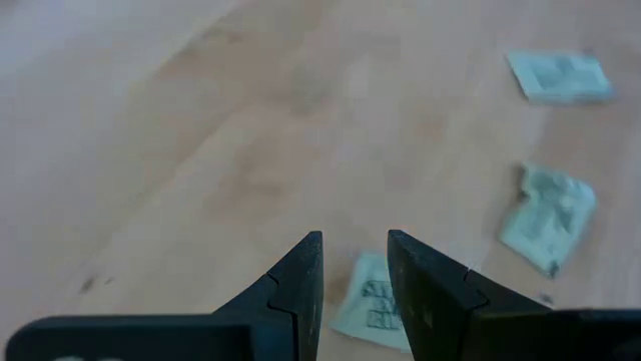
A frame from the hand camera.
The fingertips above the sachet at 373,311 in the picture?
Yes
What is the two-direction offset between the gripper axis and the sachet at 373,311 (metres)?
Right: 0.011 m, down: 0.040 m
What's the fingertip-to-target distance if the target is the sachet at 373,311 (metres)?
Approximately 0.043 m
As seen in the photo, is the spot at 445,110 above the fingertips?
Yes
